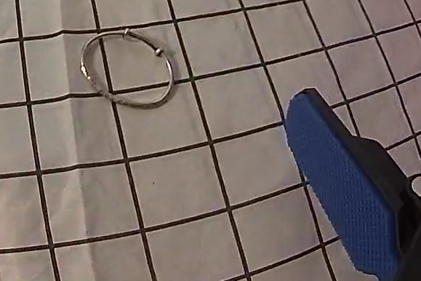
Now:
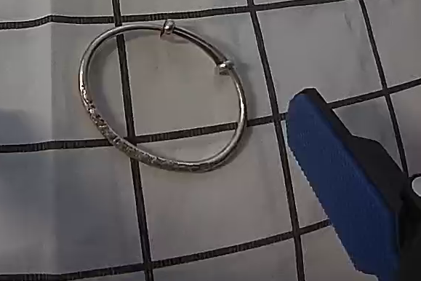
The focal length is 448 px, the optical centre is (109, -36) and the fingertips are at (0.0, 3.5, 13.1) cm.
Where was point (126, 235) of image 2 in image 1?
[113, 143]
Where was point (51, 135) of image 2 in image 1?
[68, 91]
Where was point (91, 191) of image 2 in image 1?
[92, 120]
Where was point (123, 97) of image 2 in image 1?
[105, 70]
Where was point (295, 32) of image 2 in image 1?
[203, 32]
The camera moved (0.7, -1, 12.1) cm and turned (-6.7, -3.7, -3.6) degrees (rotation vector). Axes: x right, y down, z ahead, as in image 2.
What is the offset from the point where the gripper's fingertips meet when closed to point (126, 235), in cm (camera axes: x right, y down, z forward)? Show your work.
Match in image 1: (113, 143)
Lens distortion: too large to triangulate
Estimated depth ≈ 11.2 cm
Right of the camera ≈ 0.5 cm
Down from the camera ≈ 7.8 cm
Offset = (right, down, depth) − fingertips = (0.5, 7.8, 11.2) − (0.0, 3.5, 13.1) = (0.5, 4.3, -1.9) cm
Would closing now pinch that exact spot? no
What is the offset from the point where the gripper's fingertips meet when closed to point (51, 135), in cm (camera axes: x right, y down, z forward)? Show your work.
Match in image 1: (68, 91)
Lens distortion: noticeable, but triangulation still works here
With the camera's turn undone = (68, 91) rotated by (6.7, 3.7, 3.6) degrees = (92, 34)
Shift in y = 34 − 135 = -101 px
Pixels from centre = 34 − (-36) = 70 px
Depth = (focal length × move down − pixels from centre × move ahead) / shift = (448 × (-1) − 70 × 12.1) / (-101) = (-448 − 847) / (-101) = -1295 / (-101) = 12.8 cm
Right of the camera ≈ -1.8 cm
Down from the camera ≈ 5.2 cm
Offset = (right, down, depth) − fingertips = (-1.8, 5.2, 12.8) − (0.0, 3.5, 13.1) = (-1.8, 1.7, -0.3) cm
Would closing now pinch that exact spot? maybe
